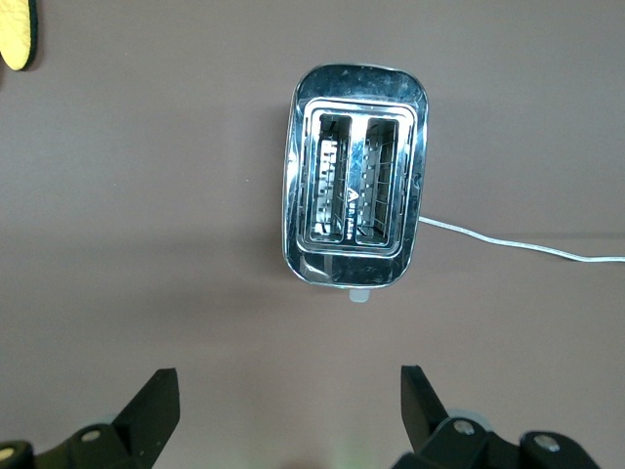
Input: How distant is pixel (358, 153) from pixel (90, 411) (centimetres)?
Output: 63.9 centimeters
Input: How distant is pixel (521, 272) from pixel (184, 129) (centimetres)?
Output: 59.2 centimeters
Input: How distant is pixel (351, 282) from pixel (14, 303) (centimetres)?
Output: 57.3 centimeters
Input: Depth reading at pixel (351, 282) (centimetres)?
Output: 43.5 centimeters
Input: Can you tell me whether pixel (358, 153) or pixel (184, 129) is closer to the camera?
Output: pixel (358, 153)
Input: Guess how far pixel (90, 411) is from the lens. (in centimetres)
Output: 65.4 centimeters
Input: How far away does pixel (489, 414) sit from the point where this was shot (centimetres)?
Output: 66.2 centimeters
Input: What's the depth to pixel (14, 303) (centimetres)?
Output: 62.0 centimeters
